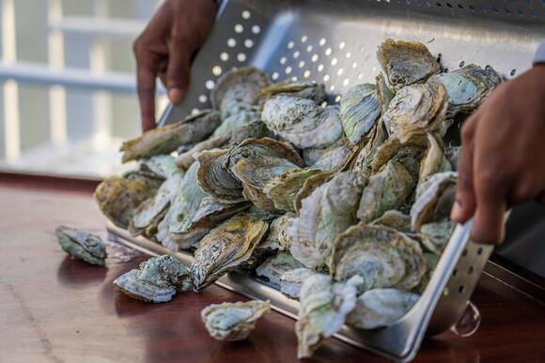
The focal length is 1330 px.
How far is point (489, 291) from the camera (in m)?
1.182
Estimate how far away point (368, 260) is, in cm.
102.1
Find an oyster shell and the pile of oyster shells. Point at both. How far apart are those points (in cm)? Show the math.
Oyster shell: at (171, 136), depth ≈ 138.1 cm
Pile of oyster shells: at (303, 191), depth ≈ 109.5 cm
Gap in the image plane ≈ 14.2 cm
Depth gap = 138.1 - 109.5 = 28.6 cm
Total distance = √(gap in the image plane² + depth gap²) = √(14.2² + 28.6²) = 31.9 cm
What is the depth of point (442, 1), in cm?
124.3
